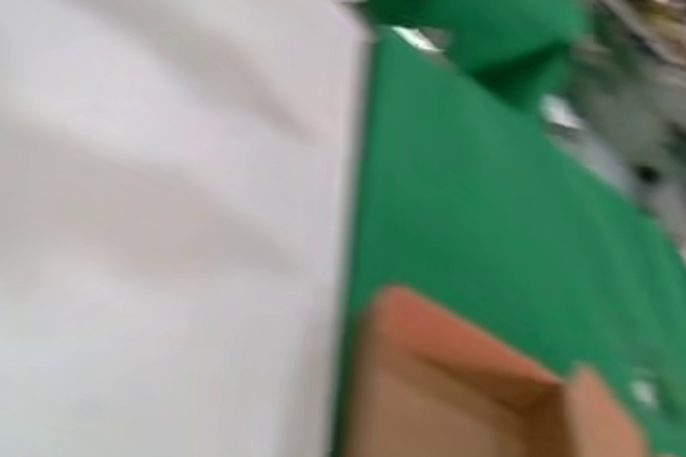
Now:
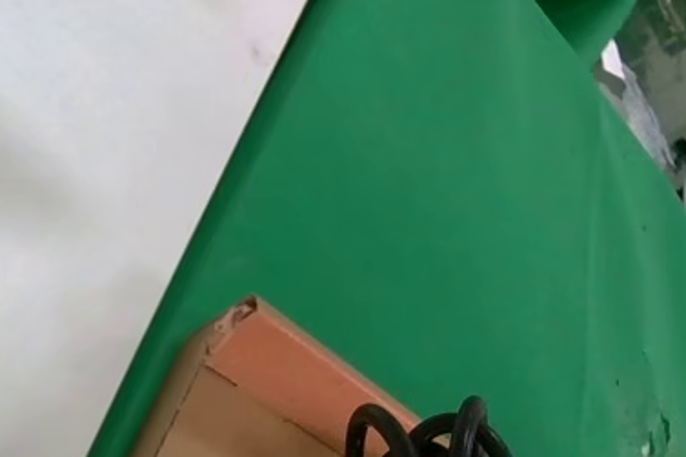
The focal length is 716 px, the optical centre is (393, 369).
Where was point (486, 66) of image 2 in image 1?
[471, 144]
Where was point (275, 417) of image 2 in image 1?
[413, 356]
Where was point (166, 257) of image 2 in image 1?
[338, 280]
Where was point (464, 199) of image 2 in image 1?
[481, 228]
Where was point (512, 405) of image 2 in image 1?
[545, 347]
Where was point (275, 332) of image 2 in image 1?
[411, 298]
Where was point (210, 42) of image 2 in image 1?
[321, 167]
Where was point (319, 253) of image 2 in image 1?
[409, 270]
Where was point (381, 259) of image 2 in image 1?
[443, 269]
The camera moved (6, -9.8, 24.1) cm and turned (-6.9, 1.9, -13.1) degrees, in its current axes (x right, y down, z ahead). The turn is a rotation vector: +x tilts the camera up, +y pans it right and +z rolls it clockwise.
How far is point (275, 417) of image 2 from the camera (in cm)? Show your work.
Same point in image 1: (413, 356)
Lens distortion: small
Corrected for the turn = (413, 356) rotated by (6.9, -1.9, 13.1) degrees = (402, 272)
Parallax in y = 272 - 417 = -145 px
Pixels from centre = 272 - 369 = -97 px
Depth = (focal length × move down - pixels from centre × move ahead) / parallax = (716 × (-9.8) - (-97) × 24.1) / (-145) = (-7016.8 - (-2337.7)) / (-145) = -4679.1 / (-145) = 32.3 cm
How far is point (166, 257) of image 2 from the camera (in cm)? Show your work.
Same point in image 1: (338, 280)
Lens distortion: small
Corrected for the turn = (338, 280) rotated by (6.9, -1.9, 13.1) degrees = (345, 178)
Parallax in x = 345 - 166 = 179 px
Pixels from centre = 345 - 393 = -48 px
Depth = (focal length × move right - pixels from centre × move ahead) / parallax = (716 × 6 - (-48) × 24.1) / 179 = (4296 - (-1156.8)) / 179 = 5452.8 / 179 = 30.5 cm
